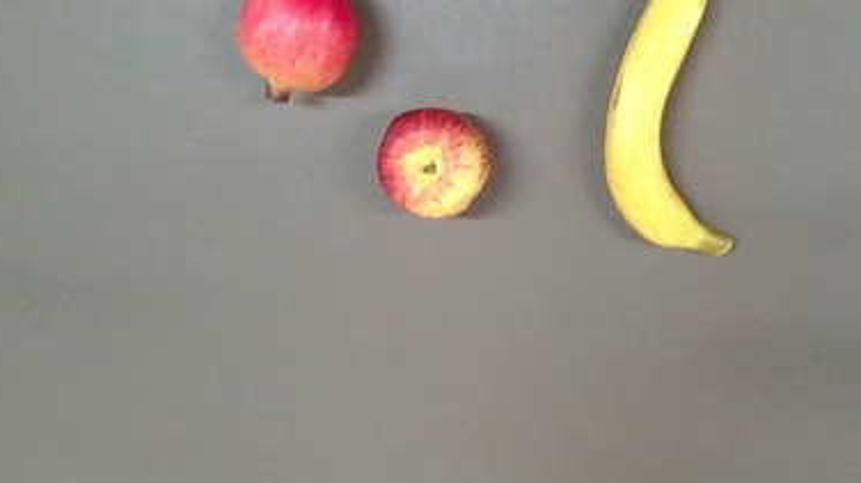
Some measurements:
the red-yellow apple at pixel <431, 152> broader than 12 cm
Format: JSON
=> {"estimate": false}
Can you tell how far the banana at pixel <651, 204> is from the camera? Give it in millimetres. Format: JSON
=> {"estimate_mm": 587}
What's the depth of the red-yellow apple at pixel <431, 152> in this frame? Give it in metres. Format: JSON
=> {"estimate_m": 0.568}
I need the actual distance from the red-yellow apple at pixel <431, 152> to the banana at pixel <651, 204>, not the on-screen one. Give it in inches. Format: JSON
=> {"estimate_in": 5.8}
